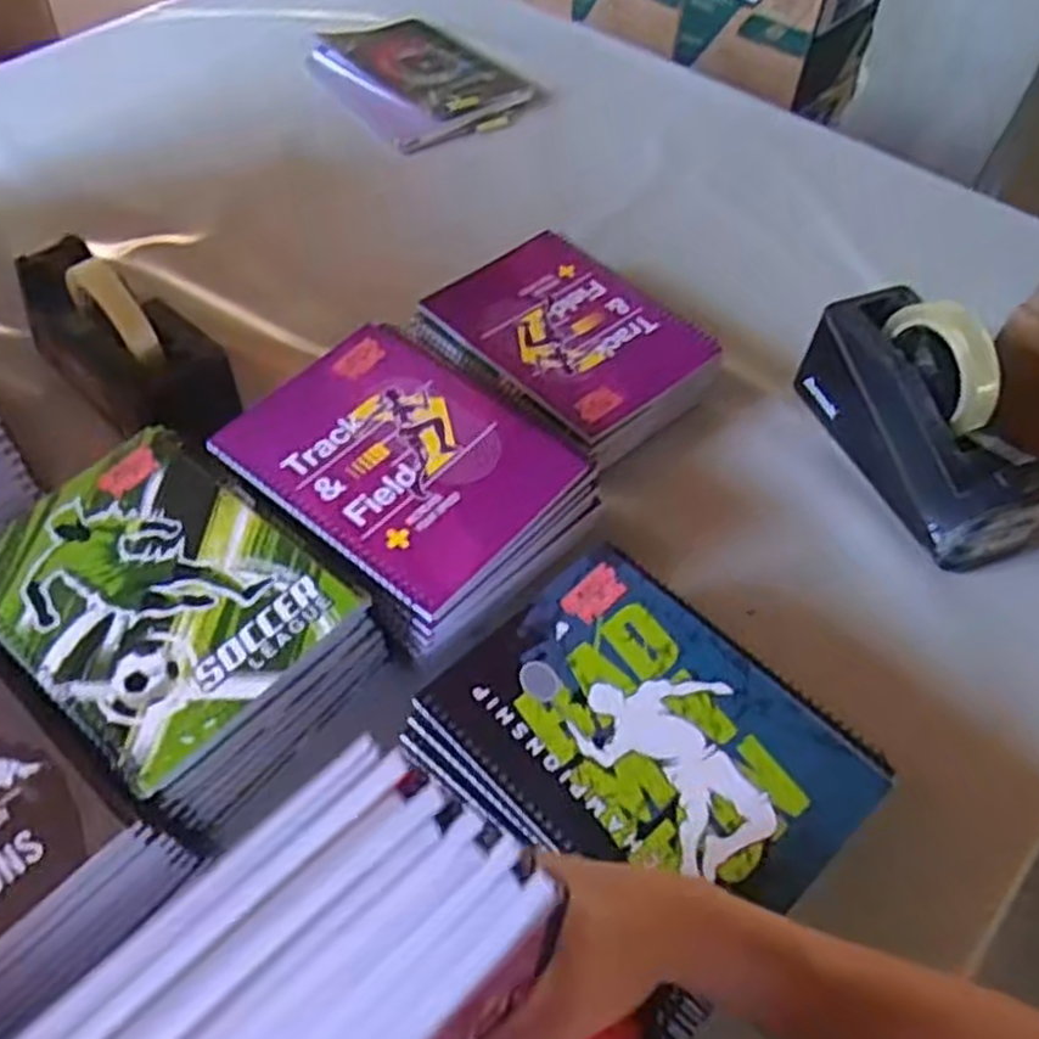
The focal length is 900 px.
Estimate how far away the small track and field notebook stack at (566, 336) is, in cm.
71.8
